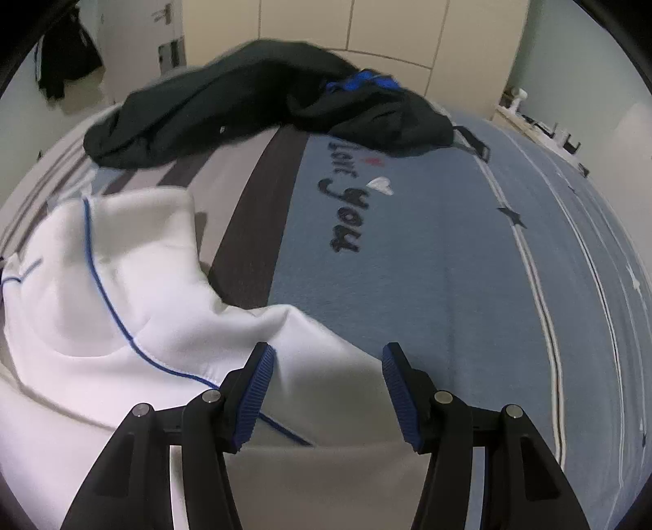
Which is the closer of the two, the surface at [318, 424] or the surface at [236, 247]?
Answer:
surface at [318, 424]
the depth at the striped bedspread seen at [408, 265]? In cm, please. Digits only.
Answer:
16.7
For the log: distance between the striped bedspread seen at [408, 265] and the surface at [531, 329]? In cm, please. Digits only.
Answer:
11.8
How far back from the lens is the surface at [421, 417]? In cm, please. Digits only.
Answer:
6.7
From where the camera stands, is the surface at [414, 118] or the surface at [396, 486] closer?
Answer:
surface at [396, 486]
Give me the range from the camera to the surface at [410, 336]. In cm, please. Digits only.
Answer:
14.0
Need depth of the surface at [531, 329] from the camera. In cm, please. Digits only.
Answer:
14.5
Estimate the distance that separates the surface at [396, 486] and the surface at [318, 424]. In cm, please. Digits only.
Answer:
5.3
